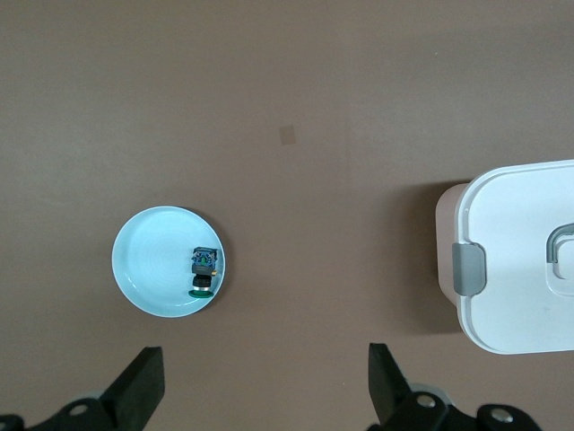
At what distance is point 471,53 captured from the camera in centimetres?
53.9

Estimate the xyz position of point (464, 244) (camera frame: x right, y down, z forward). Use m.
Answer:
(0.210, 0.030, 0.416)

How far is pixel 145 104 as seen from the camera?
0.555 m

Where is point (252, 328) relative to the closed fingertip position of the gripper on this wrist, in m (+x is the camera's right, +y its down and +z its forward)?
(-0.053, 0.123, 0.428)

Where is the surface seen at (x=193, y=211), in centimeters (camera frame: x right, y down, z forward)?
(-15.9, -1.3, 57.2)

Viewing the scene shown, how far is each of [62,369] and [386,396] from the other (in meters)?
0.682

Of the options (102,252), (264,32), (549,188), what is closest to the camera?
(549,188)

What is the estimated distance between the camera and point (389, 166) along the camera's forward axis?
560mm

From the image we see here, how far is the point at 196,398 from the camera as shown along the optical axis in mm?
608

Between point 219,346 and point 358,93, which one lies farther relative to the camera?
point 219,346

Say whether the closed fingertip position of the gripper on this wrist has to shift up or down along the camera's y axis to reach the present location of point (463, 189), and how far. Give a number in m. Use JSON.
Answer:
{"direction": "up", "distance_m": 0.099}

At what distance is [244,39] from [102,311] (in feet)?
1.665

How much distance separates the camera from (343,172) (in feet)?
1.843

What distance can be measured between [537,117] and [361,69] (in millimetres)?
290

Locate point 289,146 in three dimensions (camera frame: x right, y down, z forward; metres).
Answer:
(-0.001, -0.116, 0.559)

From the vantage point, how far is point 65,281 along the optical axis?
589 mm

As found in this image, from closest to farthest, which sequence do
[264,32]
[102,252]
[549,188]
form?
[549,188]
[264,32]
[102,252]

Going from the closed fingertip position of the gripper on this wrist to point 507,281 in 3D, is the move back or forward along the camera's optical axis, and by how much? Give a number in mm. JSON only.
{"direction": "forward", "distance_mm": 256}

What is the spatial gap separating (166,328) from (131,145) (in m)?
0.313

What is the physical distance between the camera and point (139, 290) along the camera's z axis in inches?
23.03

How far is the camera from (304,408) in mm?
607

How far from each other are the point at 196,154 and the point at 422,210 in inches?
14.91

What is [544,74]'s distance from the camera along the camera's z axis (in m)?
0.541

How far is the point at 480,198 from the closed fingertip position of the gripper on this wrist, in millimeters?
353

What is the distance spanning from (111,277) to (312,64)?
48.4 centimetres

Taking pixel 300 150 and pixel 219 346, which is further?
pixel 219 346

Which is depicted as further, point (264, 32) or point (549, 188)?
point (264, 32)
